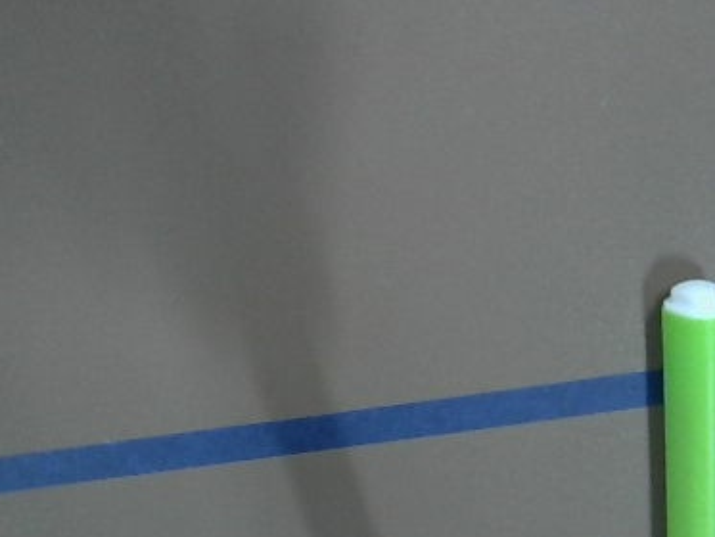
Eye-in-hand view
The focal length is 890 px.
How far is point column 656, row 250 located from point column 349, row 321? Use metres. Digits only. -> 0.079
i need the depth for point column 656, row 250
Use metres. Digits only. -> 0.216
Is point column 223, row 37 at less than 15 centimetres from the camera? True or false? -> false
